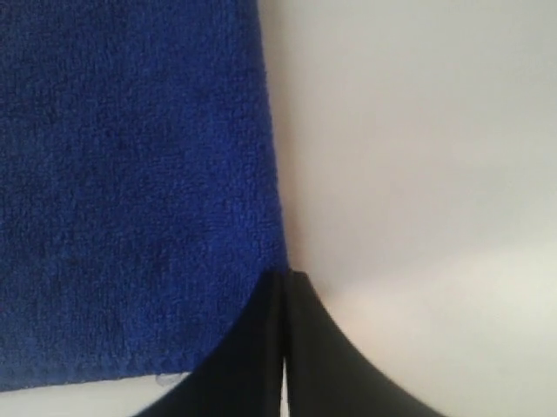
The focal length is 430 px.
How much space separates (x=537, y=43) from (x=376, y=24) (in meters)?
0.046

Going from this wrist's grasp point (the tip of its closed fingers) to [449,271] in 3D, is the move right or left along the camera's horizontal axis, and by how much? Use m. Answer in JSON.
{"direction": "right", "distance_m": 0.050}

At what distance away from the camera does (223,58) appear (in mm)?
117

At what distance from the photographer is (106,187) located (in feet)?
0.398

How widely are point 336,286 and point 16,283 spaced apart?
93mm

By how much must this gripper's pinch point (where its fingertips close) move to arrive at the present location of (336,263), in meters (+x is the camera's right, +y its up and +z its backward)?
(0.016, 0.009, -0.010)

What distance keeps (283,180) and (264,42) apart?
0.131 feet

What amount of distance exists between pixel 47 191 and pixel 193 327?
56 mm

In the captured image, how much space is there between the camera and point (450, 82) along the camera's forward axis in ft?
0.404

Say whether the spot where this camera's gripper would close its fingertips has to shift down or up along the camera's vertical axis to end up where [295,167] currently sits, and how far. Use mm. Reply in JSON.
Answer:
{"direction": "up", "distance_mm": 38}

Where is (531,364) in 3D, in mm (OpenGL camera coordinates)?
(78, -54, -132)

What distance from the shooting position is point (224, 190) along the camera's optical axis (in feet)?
0.394

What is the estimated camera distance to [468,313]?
0.429 ft

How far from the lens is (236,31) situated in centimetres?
11.6

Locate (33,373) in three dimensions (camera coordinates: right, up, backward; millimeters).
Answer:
(-71, -54, -127)

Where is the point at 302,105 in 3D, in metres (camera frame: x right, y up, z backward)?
(0.007, 0.024, -0.124)

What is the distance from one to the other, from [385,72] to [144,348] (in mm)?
106

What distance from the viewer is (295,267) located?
12.9cm

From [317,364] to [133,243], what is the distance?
7.0cm

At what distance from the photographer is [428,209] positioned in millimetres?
127

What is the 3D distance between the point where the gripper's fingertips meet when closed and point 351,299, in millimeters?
23

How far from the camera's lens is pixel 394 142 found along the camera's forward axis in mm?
125
